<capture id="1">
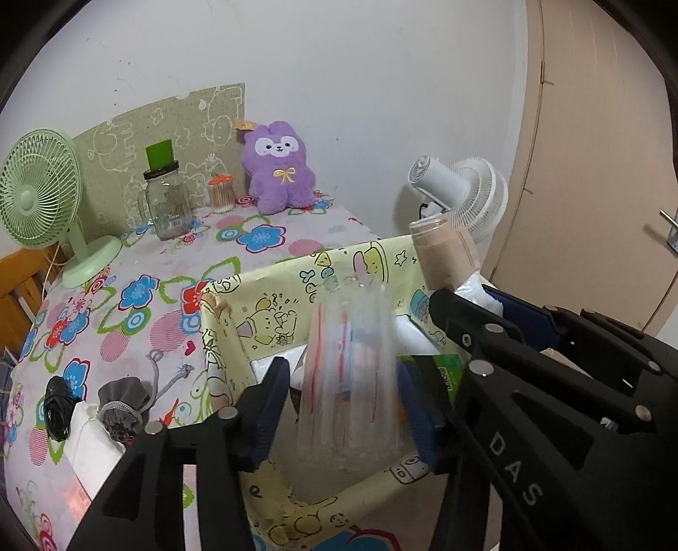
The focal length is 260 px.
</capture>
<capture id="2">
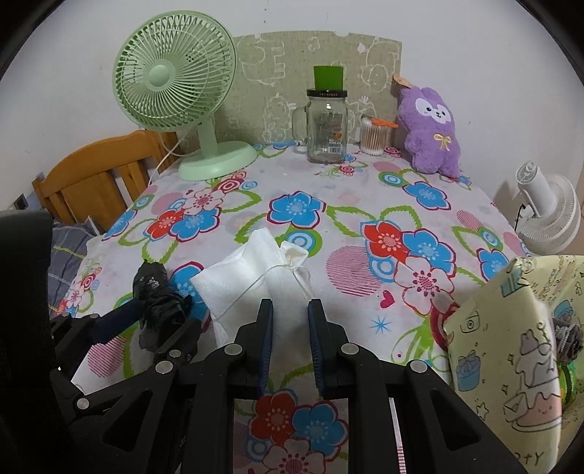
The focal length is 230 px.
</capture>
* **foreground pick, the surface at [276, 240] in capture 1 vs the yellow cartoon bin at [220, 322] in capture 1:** the yellow cartoon bin at [220, 322] in capture 1
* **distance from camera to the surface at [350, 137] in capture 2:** 476 mm
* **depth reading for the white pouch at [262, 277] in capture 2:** 130 mm
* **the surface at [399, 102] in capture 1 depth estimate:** 566 mm
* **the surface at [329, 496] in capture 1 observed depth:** 145 mm
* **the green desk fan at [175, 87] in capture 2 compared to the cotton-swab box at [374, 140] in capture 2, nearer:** the green desk fan
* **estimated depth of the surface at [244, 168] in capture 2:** 401 mm
